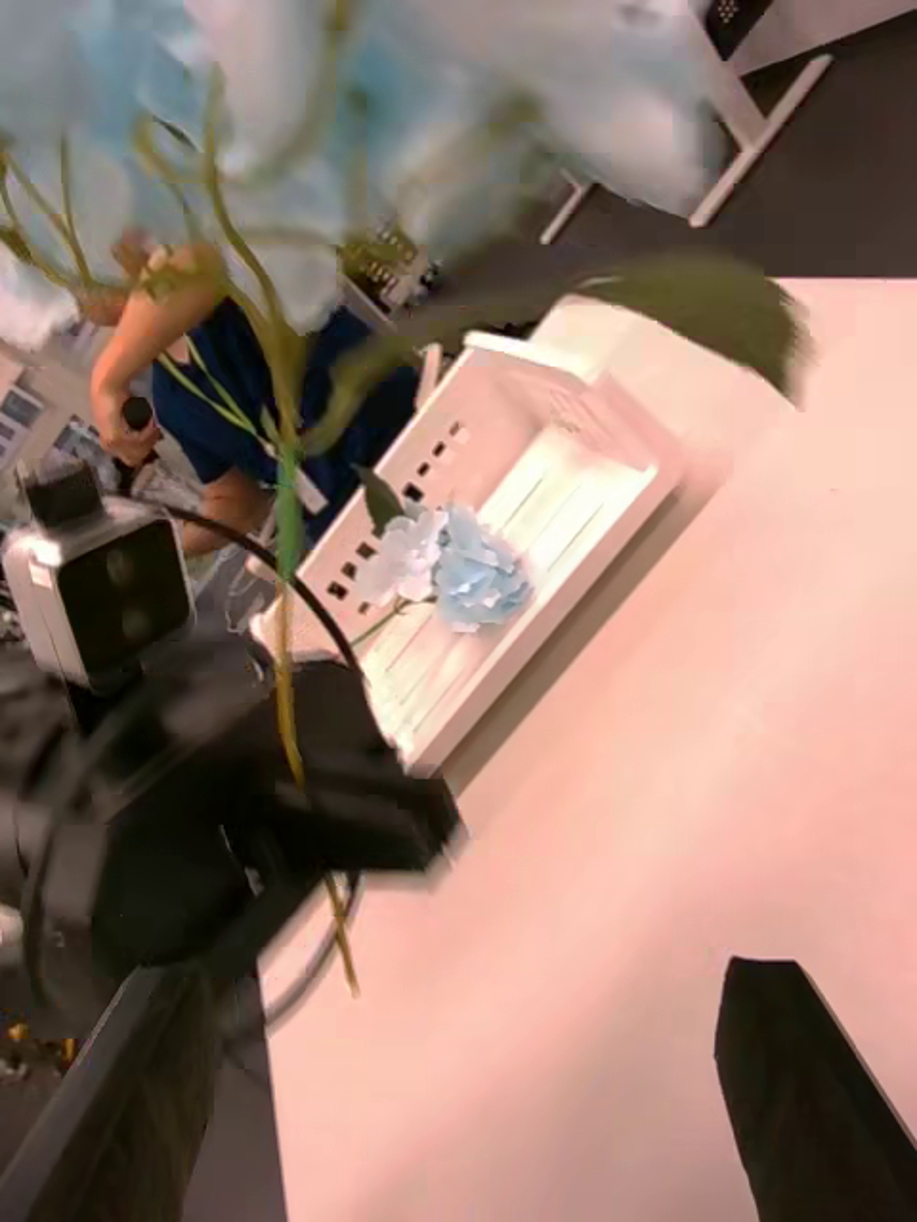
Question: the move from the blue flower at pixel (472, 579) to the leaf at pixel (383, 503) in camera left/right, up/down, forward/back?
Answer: 7.5 cm to the left, 6.9 cm up, 6.5 cm forward

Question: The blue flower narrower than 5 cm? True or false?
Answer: False

